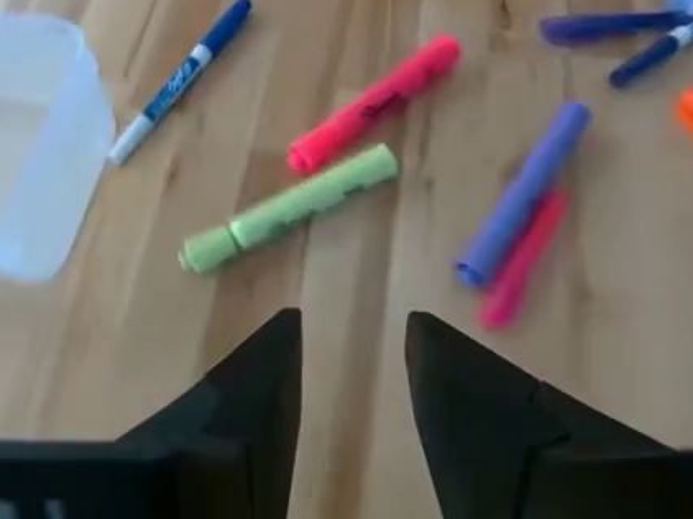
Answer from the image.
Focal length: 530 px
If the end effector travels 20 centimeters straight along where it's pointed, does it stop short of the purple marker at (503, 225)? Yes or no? no
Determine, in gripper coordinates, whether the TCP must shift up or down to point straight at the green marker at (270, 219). down
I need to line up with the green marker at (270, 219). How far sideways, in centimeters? left 3.4 centimeters
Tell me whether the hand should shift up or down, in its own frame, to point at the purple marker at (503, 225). down
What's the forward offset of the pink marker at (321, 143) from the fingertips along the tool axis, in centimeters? approximately 19.6 centimeters
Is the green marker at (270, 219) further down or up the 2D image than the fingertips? up
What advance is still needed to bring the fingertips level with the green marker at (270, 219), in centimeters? approximately 16.6 centimeters
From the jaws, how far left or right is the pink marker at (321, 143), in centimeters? left 0.8 centimeters
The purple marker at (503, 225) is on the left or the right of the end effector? right
